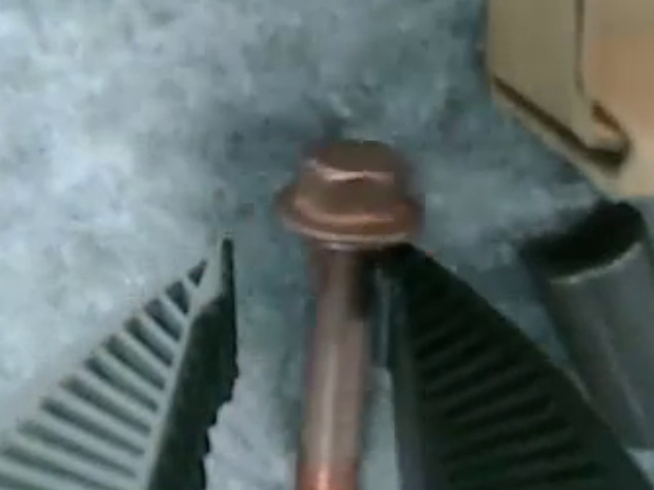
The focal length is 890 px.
Determine whether the copper bolt at (336, 389) is positioned at a distance of less than 0.2 m from the camera.
[1] Yes [2] No
Answer: 1
What distance is the spot at pixel (385, 451) from the camera at?
[1] 0.14 m [2] 0.09 m
Answer: 1
need distance the copper bolt at (336, 389) to the loose sleeve at (619, 325)
Report lengths in meters. A rough figure will do.
Answer: 0.04 m
The spot at pixel (219, 184) — depth?
[1] 0.25 m [2] 0.13 m
Answer: 2
What depth would a depth sensor at the camera report for the loose sleeve at (619, 325)?
[1] 0.04 m [2] 0.13 m [3] 0.07 m
Answer: 2
How far away from the viewer does the spot at pixel (393, 32) sit?
[1] 0.12 m [2] 0.06 m [3] 0.03 m [4] 0.02 m
Answer: 1
please estimate depth for the spot at pixel (340, 379)
[1] 0.13 m [2] 0.27 m [3] 0.40 m [4] 0.19 m
Answer: 1
Which object, the spot at pixel (127, 422) or the spot at pixel (383, 305), has more distance to the camera?
[1] the spot at pixel (383, 305) [2] the spot at pixel (127, 422)
Answer: 1
